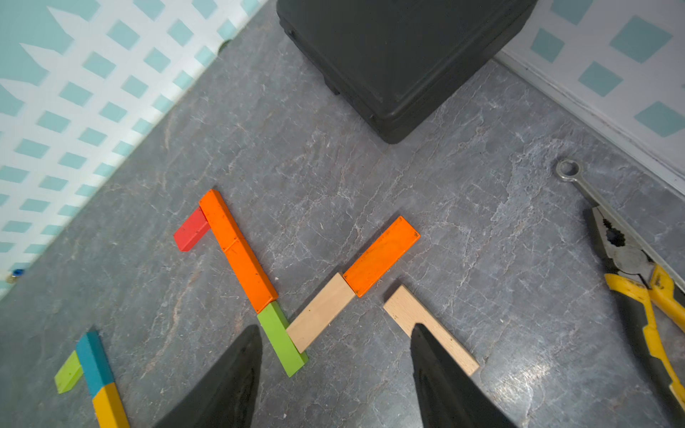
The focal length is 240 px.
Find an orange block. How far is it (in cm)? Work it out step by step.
Position in the image: (382, 255)
Edges: (350, 287), (411, 225)
Span in the image = sqrt((411 - 350)^2 + (287 - 225)^2) = 87 px
Actual span ≈ 9.0 cm
Distance = focal length * actual span / span in the image = 240 * 9.0 / 87 = 24.8 cm
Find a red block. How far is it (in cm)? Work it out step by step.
Position in the image: (191, 229)
Edges: (177, 246), (205, 217)
Span in the image = sqrt((205 - 177)^2 + (246 - 217)^2) = 40 px
Actual span ≈ 6.0 cm
Distance = focal length * actual span / span in the image = 240 * 6.0 / 40 = 36.0 cm
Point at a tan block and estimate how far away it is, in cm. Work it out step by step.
Position in the image: (320, 312)
Edges: (292, 342), (347, 283)
Span in the image = sqrt((347 - 292)^2 + (342 - 283)^2) = 81 px
Actual span ≈ 9.1 cm
Distance = focal length * actual span / span in the image = 240 * 9.1 / 81 = 27.0 cm
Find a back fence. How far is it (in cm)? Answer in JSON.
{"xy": [74, 111], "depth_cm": 40.4}
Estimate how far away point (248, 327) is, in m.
0.09
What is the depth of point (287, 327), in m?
0.29
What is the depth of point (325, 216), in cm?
30.1
